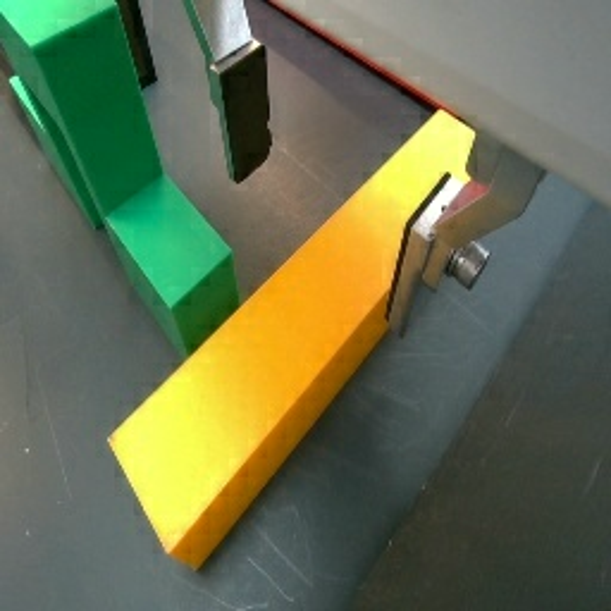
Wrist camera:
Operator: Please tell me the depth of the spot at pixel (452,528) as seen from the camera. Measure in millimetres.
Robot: around 124 millimetres
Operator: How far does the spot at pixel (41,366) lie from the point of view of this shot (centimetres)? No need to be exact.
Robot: around 18 centimetres
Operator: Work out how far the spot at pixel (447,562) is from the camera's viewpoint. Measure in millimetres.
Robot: around 117 millimetres
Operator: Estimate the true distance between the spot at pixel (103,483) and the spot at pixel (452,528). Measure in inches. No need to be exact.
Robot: around 5 inches
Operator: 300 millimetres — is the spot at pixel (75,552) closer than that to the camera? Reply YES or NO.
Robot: YES
